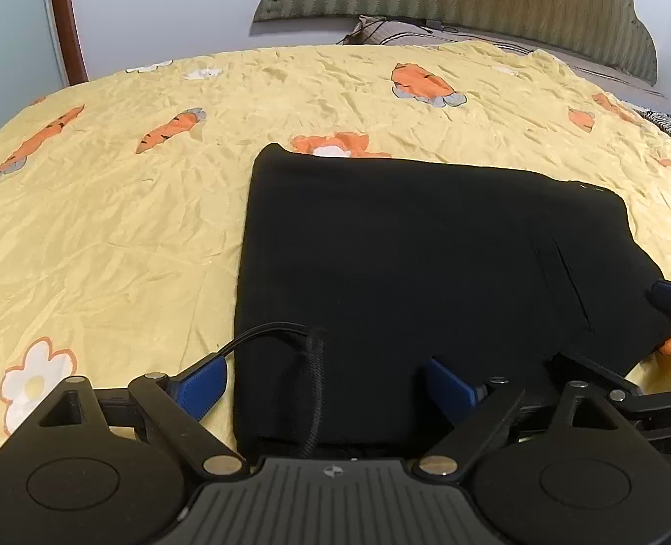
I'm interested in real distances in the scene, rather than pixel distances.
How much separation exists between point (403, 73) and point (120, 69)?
4.090 feet

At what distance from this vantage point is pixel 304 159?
10.62 inches

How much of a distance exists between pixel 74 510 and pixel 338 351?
130 mm

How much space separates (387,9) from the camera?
110.0 cm

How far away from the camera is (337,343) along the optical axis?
0.537ft

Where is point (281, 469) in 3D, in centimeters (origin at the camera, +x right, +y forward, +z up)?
(-1.0, 5.8, -3.5)

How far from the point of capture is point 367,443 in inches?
5.19

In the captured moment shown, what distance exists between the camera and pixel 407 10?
110.9cm

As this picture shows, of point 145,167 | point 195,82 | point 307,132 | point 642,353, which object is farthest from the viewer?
point 195,82

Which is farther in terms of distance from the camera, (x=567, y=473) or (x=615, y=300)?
(x=615, y=300)

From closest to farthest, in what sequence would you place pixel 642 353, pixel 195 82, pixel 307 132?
1. pixel 642 353
2. pixel 307 132
3. pixel 195 82

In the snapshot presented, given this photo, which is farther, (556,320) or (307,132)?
(307,132)

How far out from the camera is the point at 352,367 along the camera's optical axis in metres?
0.155

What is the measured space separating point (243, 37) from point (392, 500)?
4.823 feet

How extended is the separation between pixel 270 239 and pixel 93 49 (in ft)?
4.954

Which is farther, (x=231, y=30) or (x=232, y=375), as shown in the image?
(x=231, y=30)

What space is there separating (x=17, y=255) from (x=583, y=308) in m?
0.414

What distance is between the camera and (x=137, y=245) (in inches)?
9.10

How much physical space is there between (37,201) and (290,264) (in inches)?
11.53

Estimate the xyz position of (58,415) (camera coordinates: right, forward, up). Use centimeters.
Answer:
(-7.0, 6.8, -3.6)

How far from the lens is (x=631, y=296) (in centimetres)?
17.3

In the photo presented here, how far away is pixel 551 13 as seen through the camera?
109.1 cm

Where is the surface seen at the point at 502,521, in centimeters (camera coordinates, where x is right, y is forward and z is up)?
(2.7, 4.4, -4.0)
